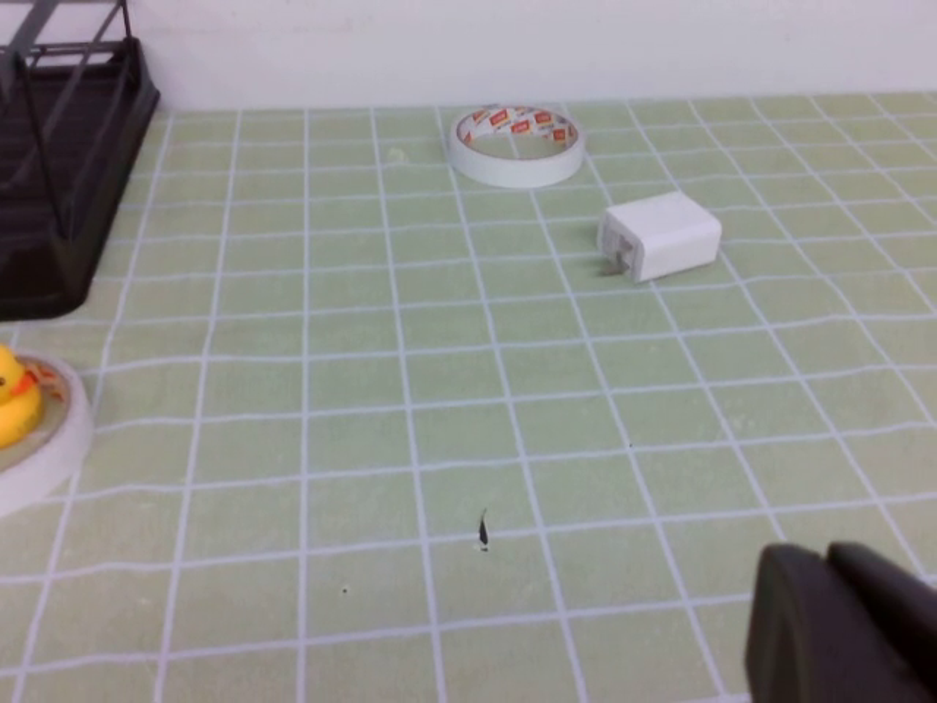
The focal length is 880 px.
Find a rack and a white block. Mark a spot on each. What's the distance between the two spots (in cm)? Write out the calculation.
Rack: at (56, 233), depth ≈ 45.5 cm
White block: at (665, 235), depth ≈ 48.7 cm
Difference across the image ≈ 31.7 cm
Depth difference = 48.7 - 45.5 = 3.2 cm
Distance = √(difference across the image² + depth difference²) = √(31.7² + 3.2²) = 31.9 cm
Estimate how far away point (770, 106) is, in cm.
68.5
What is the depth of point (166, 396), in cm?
41.8
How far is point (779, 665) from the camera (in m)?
0.10
